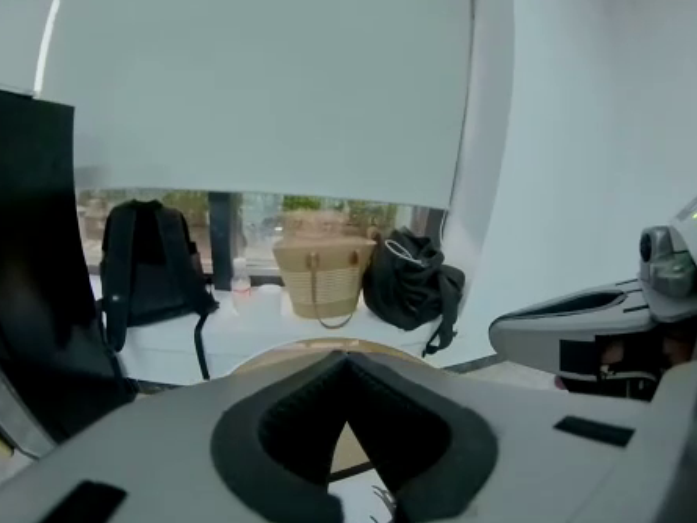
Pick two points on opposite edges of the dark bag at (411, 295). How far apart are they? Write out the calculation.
Actual span ≈ 27.5 cm
Edge pixels: (389, 322), (443, 258)
Apparent span = √((443 − 389)² + (322 − 258)²) = 84 px
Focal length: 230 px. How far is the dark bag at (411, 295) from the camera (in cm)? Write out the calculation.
Depth = focal length × actual span ÷ apparent span = 230 × 27.5 ÷ 84 = 75.3 cm
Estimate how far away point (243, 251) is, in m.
0.954
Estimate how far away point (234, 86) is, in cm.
60.1
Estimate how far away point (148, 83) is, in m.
0.525
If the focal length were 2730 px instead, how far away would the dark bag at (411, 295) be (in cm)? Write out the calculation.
Depth = focal length × actual span ÷ apparent span = 2730 × 27.5 ÷ 84 = 893.8 cm
